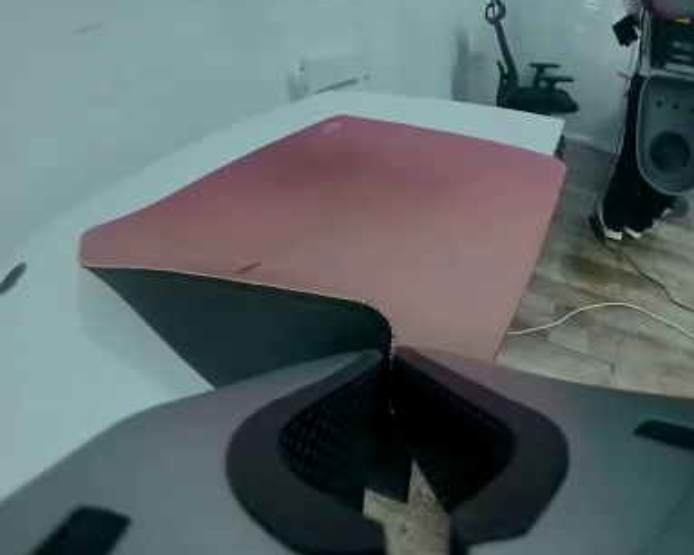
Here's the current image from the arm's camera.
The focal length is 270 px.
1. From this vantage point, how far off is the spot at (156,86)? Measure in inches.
About 18.4in.
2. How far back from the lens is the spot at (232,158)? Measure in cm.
About 38.5cm.
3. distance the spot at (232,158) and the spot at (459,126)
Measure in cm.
About 35.7cm.
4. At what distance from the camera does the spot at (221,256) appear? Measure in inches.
About 8.8in.
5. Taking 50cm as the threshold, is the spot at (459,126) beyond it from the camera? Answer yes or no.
No.
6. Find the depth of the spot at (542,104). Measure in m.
About 1.299m.
